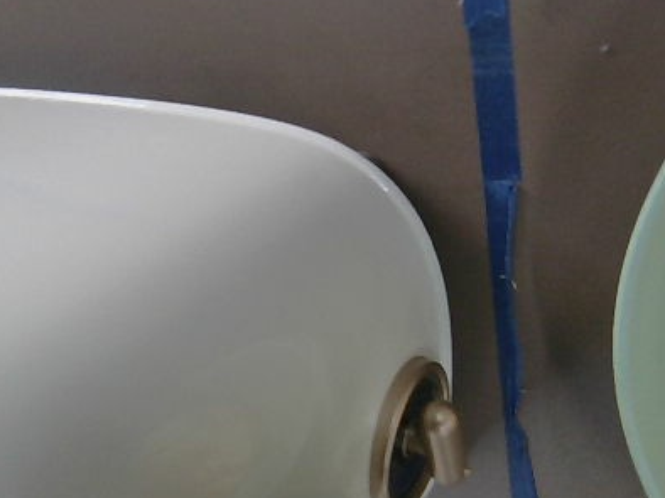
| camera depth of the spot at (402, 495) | 19.0cm |
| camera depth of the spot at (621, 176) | 18.8cm |
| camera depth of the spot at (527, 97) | 19.1cm |
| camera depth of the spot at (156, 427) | 13.5cm |
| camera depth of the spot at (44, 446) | 12.2cm |
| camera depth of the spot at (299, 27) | 21.4cm |
